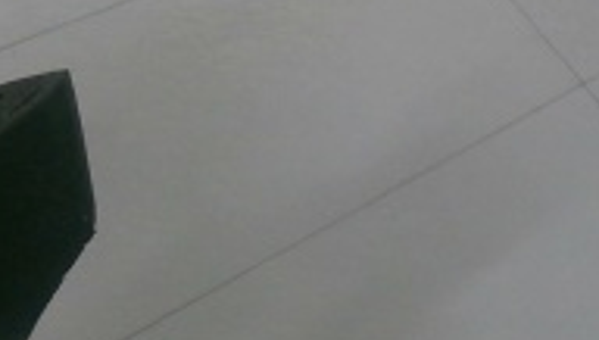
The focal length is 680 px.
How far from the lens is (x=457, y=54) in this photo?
0.21m

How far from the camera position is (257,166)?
0.626 ft

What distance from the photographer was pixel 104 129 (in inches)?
7.64

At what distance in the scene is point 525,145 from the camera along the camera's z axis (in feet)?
0.65

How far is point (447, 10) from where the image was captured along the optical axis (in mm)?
216

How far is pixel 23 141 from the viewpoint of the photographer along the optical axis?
0.08m

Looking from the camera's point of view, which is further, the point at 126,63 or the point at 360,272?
the point at 126,63

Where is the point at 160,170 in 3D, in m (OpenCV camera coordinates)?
(-0.037, 0.000, 0.189)

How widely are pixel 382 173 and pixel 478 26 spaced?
0.06 m

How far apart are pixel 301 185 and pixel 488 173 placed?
0.178ft

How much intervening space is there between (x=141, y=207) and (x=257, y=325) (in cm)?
4.4

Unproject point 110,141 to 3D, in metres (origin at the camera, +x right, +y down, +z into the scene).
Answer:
(-0.051, -0.008, 0.192)

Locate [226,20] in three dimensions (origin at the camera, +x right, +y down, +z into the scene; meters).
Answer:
(-0.022, -0.046, 0.211)

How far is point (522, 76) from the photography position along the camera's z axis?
20.7cm

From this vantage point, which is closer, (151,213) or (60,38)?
(151,213)

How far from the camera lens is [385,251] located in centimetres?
18.2

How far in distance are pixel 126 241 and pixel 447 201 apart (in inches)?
3.42

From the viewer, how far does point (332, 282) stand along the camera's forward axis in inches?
6.99

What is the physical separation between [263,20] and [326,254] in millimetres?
78

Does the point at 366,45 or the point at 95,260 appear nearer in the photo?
the point at 95,260

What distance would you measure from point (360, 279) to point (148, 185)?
62 mm
